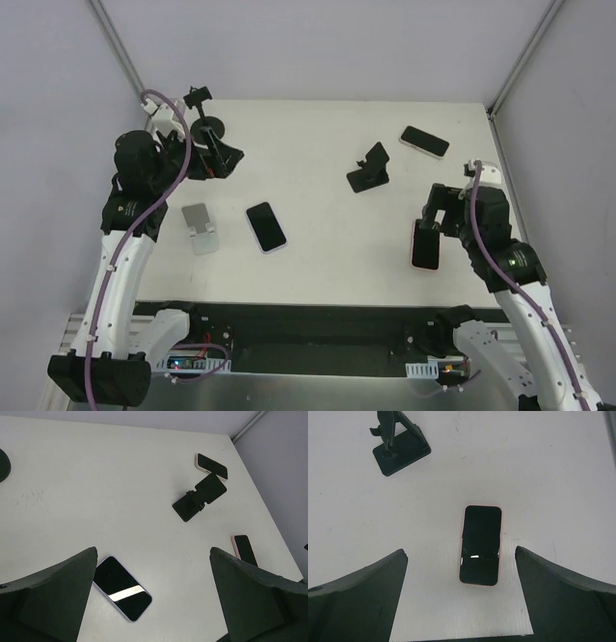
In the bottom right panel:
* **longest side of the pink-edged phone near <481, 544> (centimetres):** 14.4
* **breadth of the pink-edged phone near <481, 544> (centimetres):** 6.7
